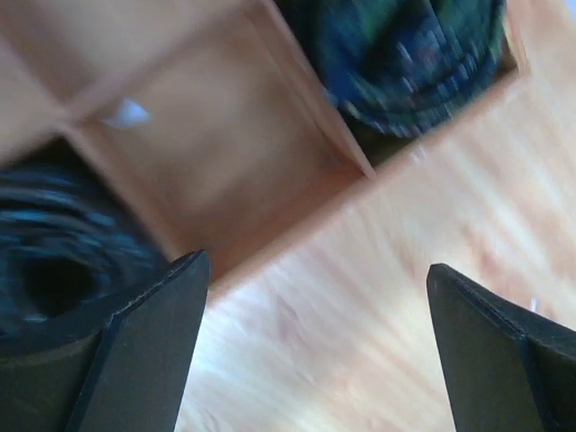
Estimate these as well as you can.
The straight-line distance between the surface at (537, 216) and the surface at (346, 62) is 180 mm.
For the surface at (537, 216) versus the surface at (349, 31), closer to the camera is the surface at (349, 31).
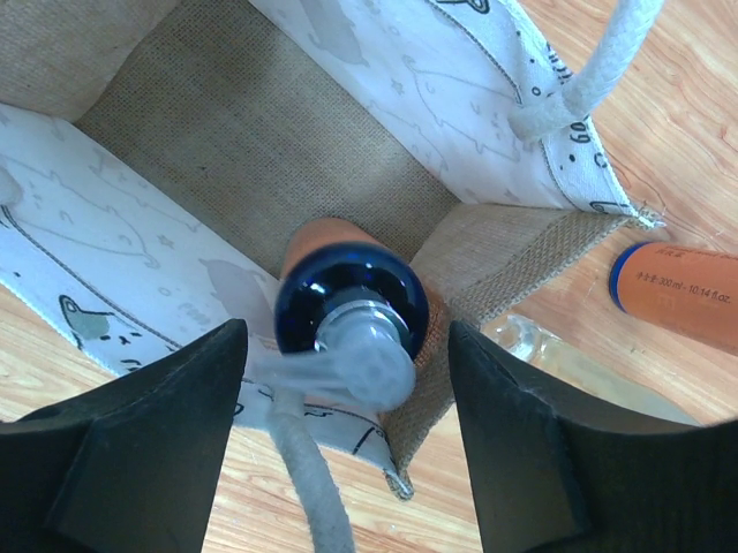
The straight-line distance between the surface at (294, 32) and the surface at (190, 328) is 177 mm.
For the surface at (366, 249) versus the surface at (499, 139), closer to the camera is the surface at (366, 249).
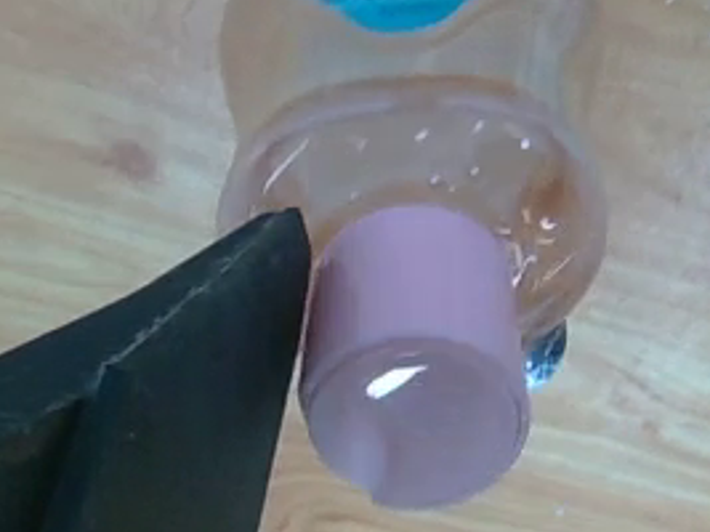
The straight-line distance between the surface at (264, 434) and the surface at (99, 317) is 35 mm.
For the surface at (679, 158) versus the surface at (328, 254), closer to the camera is the surface at (328, 254).
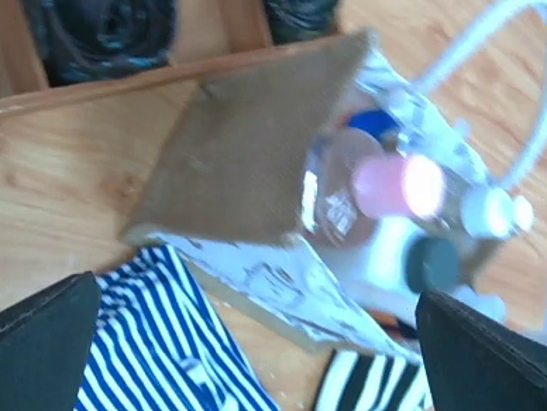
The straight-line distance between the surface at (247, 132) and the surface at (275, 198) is 66 mm.
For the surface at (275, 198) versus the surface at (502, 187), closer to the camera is the surface at (275, 198).
